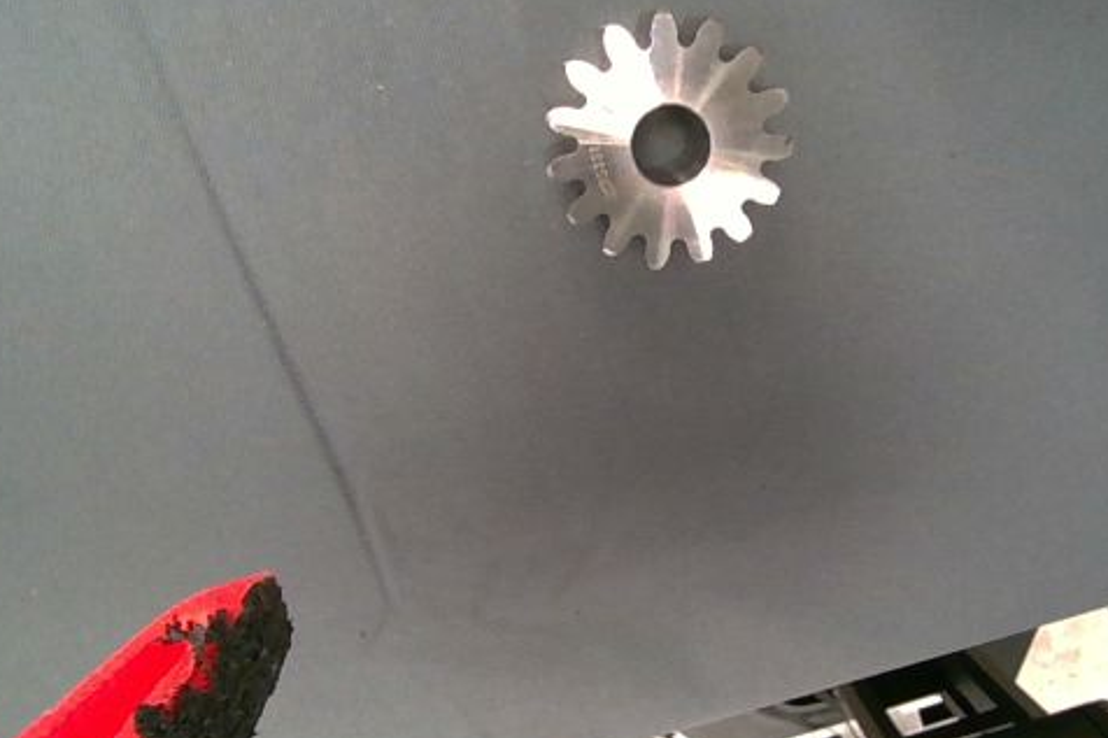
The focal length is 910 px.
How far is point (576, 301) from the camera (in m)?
0.232
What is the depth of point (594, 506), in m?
0.255
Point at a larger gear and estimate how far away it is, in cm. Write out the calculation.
Pixel: (669, 138)
Endpoints: (657, 15), (677, 237)
Apparent size = √((677 - 657)² + (237 - 15)²) = 223 px
True size ≈ 4.5 cm
Distance from the camera = focal length × true size / apparent size = 910 × 4.5 / 223 = 18.4 cm
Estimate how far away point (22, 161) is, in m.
0.204
